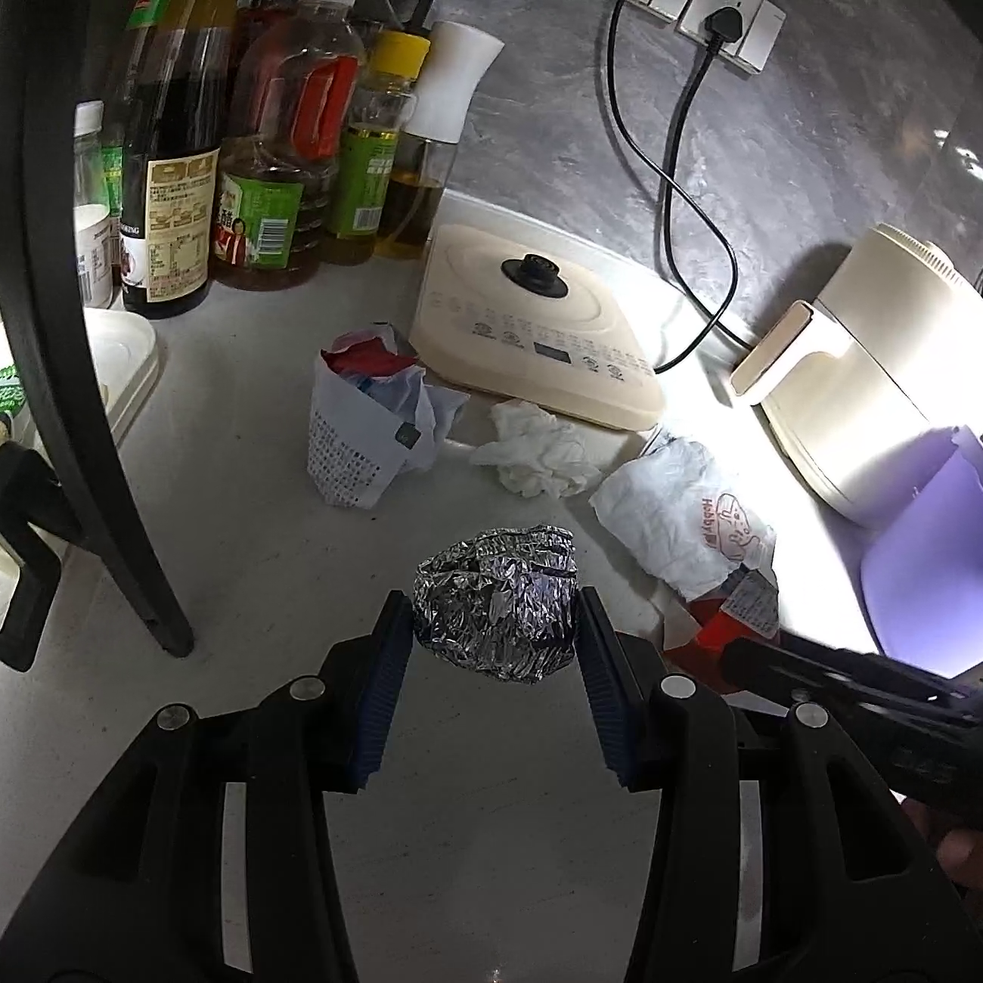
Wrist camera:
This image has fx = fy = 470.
Measured from the camera, the cream induction cooker at pixel (517, 322) is 28.6 cm away.
Measured across, the silver foil wrapper comes to 3.8 cm.
Between the silver foil wrapper and the cream air fryer at pixel (861, 380), the one more in the foreground is the silver foil wrapper.
From the viewpoint of this photo, the white tissue at pixel (538, 452) is 22.9 cm away.
